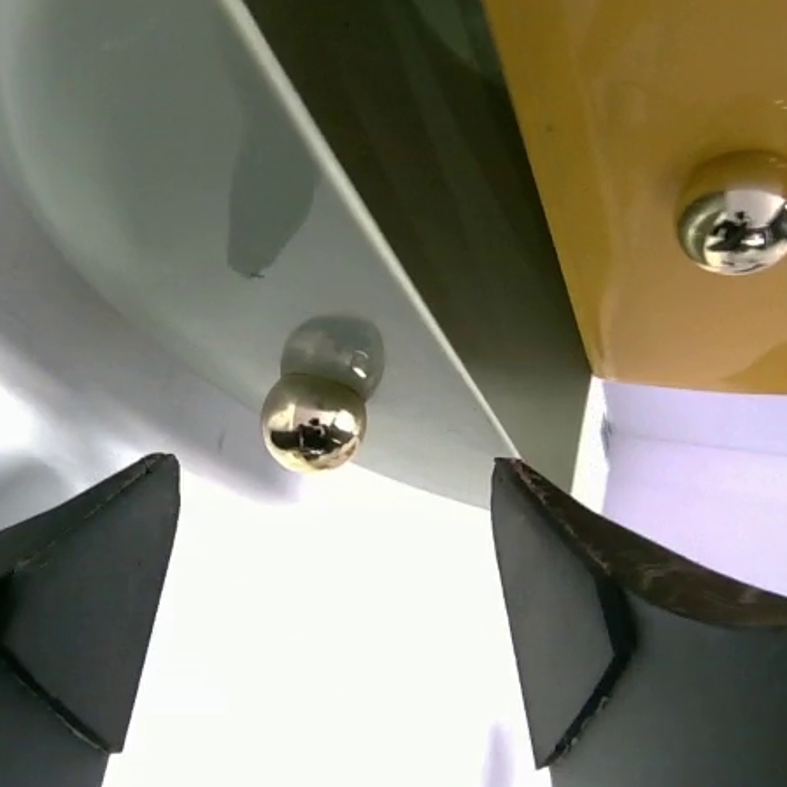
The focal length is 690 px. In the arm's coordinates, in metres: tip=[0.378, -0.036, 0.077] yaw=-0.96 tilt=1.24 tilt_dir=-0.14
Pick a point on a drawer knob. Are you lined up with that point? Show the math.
Drawer knob: pixel (314, 423)
Spot straight below the gripper: (328, 470)
Gap right in the picture ~ -0.005 m
Gap up in the picture ~ 0.011 m
Picture right, in the arm's axes = (cos(yaw), sin(yaw)) = (cos(-0.96), sin(-0.96)) = (0.574, -0.819)
Picture up, in the arm's axes = (-sin(yaw), cos(yaw)) = (0.819, 0.574)
Move = gap right * picture right + gap up * picture up = -0.005 * (0.574, -0.819) + 0.011 * (0.819, 0.574) = (0.006, 0.010) m
New position = tip + move = (0.378, -0.036) + (0.006, 0.010) = (0.384, -0.026) m
Length of the move = sqrt(0.006**2 + 0.010**2) = 0.012 m
Lined up (within 0.02 m)? 0.012 < 0.02, so yes
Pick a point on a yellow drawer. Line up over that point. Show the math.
Yellow drawer: pixel (651, 141)
Spot straight below the gripper: (328, 470)
Gap right in the picture ~ 0.016 m
Gap up in the picture ~ 0.067 m
Picture right, in the arm's axes = (cos(yaw), sin(yaw)) = (cos(-0.96), sin(-0.96)) = (0.574, -0.819)
Picture up, in the arm's axes = (-sin(yaw), cos(yaw)) = (0.819, 0.574)
Move = gap right * picture right + gap up * picture up = 0.016 * (0.574, -0.819) + 0.067 * (0.819, 0.574) = (0.064, 0.025) m
New position = tip + move = (0.378, -0.036) + (0.064, 0.025) = (0.442, -0.011) m
Length of the move = sqrt(0.064**2 + 0.025**2) = 0.069 m
Already lined up (within 0.02 m)? 0.069 >= 0.02, so no
